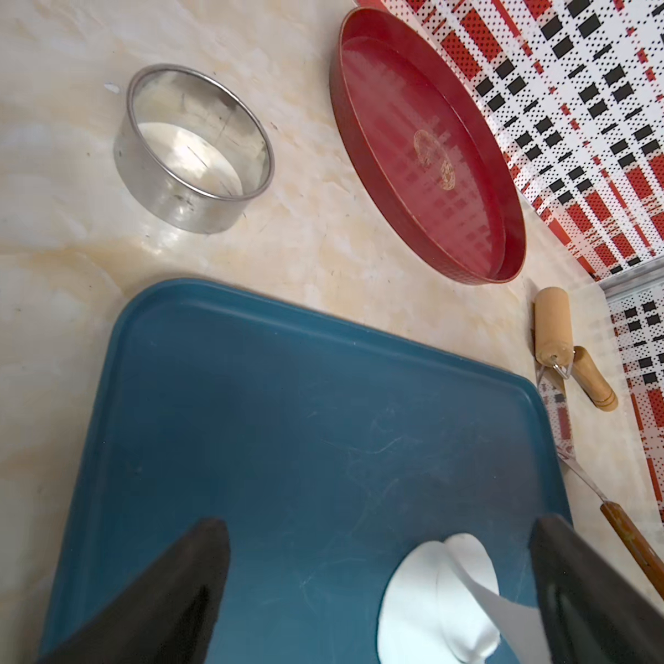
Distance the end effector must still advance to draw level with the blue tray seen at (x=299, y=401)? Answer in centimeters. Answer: 10.2 centimeters
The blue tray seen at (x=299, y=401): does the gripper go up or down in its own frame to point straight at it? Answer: down
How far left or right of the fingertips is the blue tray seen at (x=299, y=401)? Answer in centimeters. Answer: 4.1 centimeters to the left
